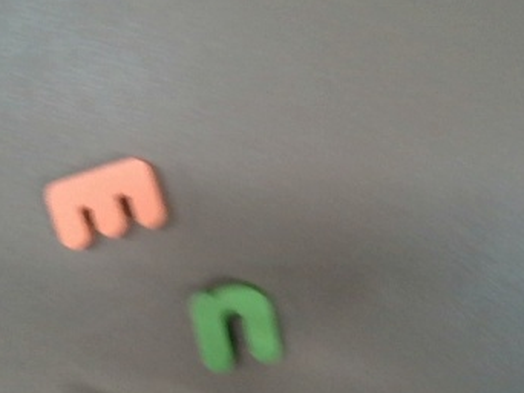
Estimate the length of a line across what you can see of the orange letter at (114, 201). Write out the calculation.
Real span ≈ 3.3 cm
Edges: (53, 221), (158, 187)
Apparent span = √((158 − 53)² + (221 − 187)²) = 110 px
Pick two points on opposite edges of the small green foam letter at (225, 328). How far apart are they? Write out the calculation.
Real span ≈ 2.5 cm
Edges: (195, 334), (277, 318)
Apparent span = √((277 − 195)² + (334 − 318)²) = 84 px
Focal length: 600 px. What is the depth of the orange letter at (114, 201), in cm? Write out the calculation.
Depth = focal length × real span ÷ apparent span = 600 × 3.3 ÷ 110 = 18.0 cm
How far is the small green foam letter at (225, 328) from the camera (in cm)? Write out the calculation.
Depth = focal length × real span ÷ apparent span = 600 × 2.5 ÷ 84 = 17.9 cm
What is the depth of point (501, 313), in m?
0.184
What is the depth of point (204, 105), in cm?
17.7
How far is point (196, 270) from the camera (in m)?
0.183
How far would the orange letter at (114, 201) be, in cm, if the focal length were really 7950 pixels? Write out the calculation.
Depth = focal length × real span ÷ apparent span = 7950 × 3.3 ÷ 110 = 238.5 cm
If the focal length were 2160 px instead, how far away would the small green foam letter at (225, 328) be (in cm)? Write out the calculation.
Depth = focal length × real span ÷ apparent span = 2160 × 2.5 ÷ 84 = 64.3 cm
